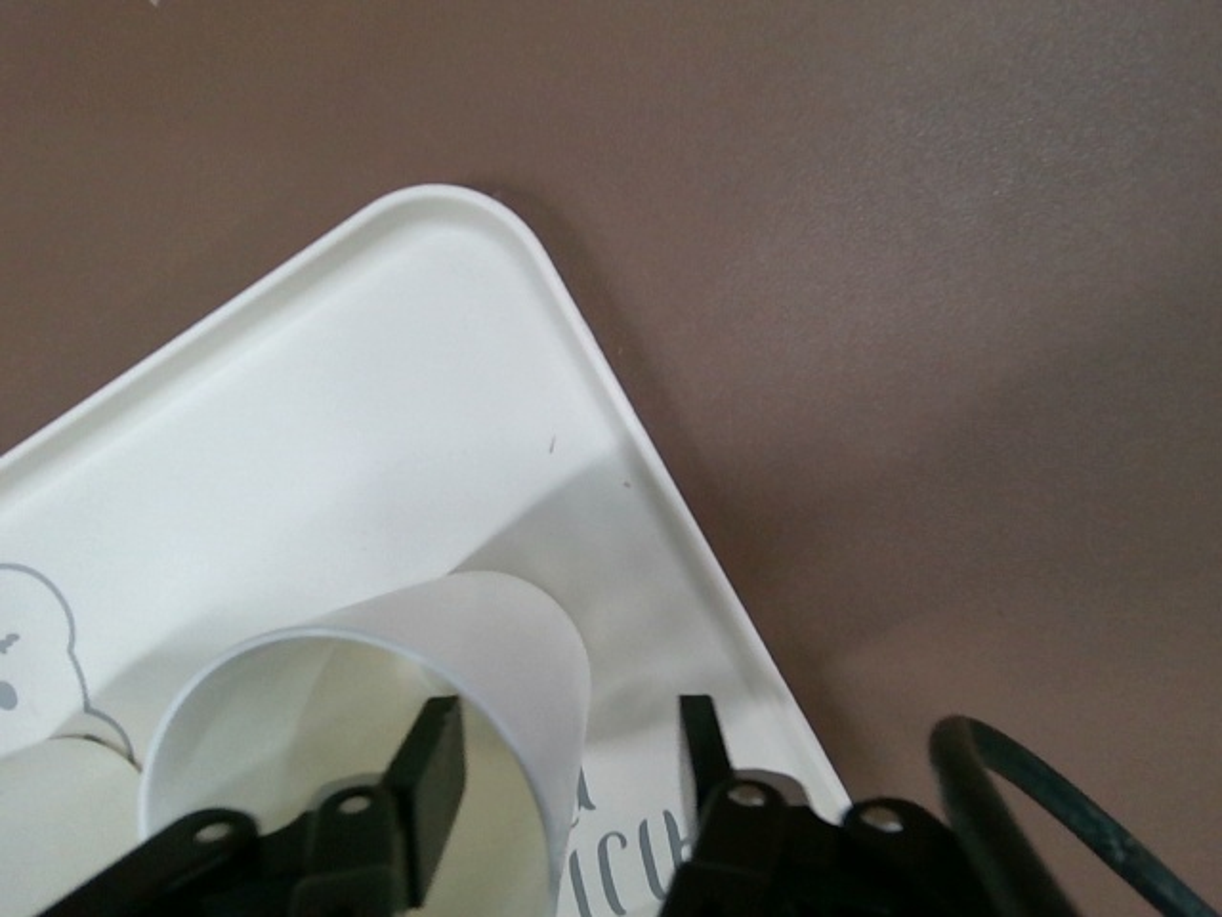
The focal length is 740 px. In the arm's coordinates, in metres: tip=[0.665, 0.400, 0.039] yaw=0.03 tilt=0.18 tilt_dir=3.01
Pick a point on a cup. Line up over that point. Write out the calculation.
Cup: at (508, 640)
Spot straight below the gripper: (566, 729)
Gap right in the image: about -0.010 m
Gap up in the image: about 0.022 m
Image right, in the arm's axes = (cos(yaw), sin(yaw)) = (cos(0.03), sin(0.03)) = (1.000, 0.030)
Image up, in the arm's axes = (-sin(yaw), cos(yaw)) = (-0.030, 1.000)
Move = gap right * image right + gap up * image up = -0.010 * (1.000, 0.030) + 0.022 * (-0.030, 1.000) = (-0.011, 0.022) m
New position = tip + move = (0.665, 0.400) + (-0.011, 0.022) = (0.654, 0.422) m
Distance to move = sqrt((-0.011)^2 + 0.022^2) = 0.025 m
Lined up before the move (within 0.02 m)? 0.025 >= 0.02, so no
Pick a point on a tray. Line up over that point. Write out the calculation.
Tray: at (344, 383)
Spot straight below the gripper: (566, 729)
Gap right in the image: about -0.070 m
Gap up in the image: about 0.079 m
Image right, in the arm's axes = (cos(yaw), sin(yaw)) = (cos(0.03), sin(0.03)) = (1.000, 0.030)
Image up, in the arm's axes = (-sin(yaw), cos(yaw)) = (-0.030, 1.000)
Move = gap right * image right + gap up * image up = -0.070 * (1.000, 0.030) + 0.079 * (-0.030, 1.000) = (-0.072, 0.077) m
New position = tip + move = (0.665, 0.400) + (-0.072, 0.077) = (0.593, 0.477) m
Distance to move = sqrt((-0.072)^2 + 0.077^2) = 0.105 m
Lined up before the move (within 0.02 m)? 0.105 >= 0.02, so no
